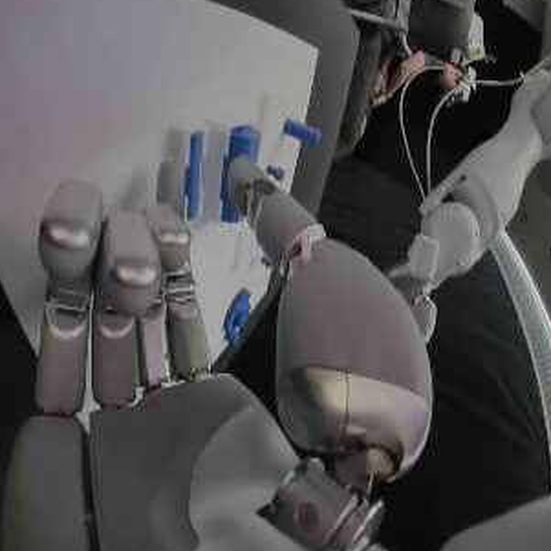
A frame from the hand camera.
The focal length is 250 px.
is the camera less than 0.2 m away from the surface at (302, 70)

Nope

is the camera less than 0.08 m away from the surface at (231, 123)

Nope

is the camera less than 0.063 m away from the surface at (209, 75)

Nope

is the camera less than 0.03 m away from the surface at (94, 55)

Nope

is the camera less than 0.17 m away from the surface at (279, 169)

Nope

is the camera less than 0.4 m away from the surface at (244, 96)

Yep

